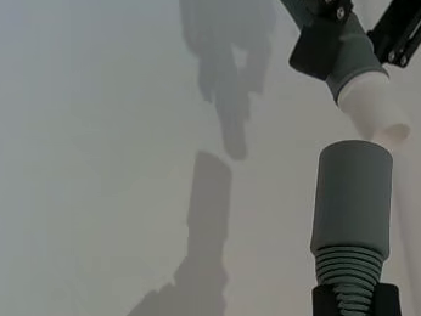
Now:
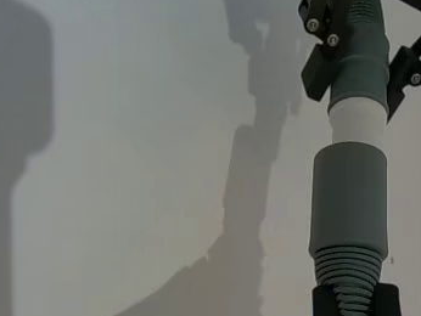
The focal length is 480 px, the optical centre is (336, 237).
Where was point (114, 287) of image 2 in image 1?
out of view
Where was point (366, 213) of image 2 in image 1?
moved
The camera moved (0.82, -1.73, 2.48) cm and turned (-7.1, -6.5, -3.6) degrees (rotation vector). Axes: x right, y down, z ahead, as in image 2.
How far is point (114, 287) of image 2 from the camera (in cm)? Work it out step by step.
In image 1: out of view, so can't triangulate
Depth: about 22.4 cm
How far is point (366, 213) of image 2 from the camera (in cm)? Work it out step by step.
In image 1: it moved, so can't triangulate
Depth: about 17.4 cm
